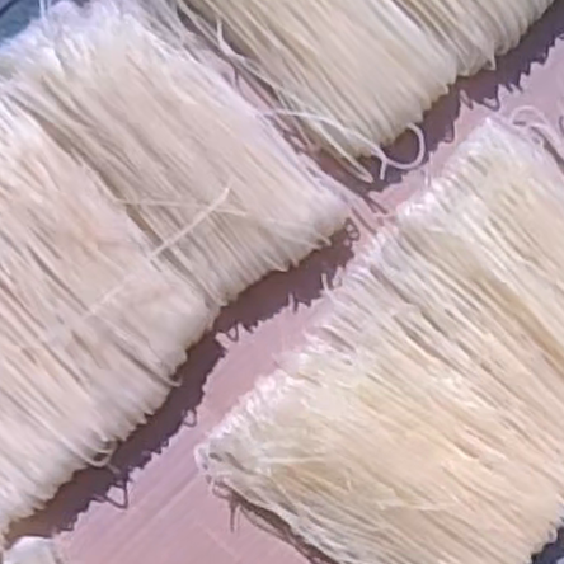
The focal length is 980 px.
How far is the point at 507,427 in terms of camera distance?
699 millimetres

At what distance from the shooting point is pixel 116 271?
67.6cm

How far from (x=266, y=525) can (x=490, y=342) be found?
0.213 meters

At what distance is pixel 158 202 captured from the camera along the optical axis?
0.694m

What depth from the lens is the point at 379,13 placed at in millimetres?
706

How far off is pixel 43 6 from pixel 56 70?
0.069 m

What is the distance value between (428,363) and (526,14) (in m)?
0.269

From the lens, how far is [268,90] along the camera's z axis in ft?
2.360

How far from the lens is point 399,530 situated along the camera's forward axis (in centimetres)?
68.4

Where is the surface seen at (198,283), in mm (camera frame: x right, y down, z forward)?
(-57, 2, 698)

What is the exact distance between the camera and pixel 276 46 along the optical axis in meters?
0.712

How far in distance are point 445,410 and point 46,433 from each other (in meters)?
0.274

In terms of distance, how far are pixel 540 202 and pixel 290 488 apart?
10.78 inches

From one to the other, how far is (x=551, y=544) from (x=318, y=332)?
9.72 inches

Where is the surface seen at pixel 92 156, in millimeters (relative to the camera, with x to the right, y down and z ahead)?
(-127, -84, 695)

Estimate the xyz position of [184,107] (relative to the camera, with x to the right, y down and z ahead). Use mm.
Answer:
(-64, -119, 691)

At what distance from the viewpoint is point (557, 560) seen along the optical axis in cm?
73.0

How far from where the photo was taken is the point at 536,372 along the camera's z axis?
69.9 cm
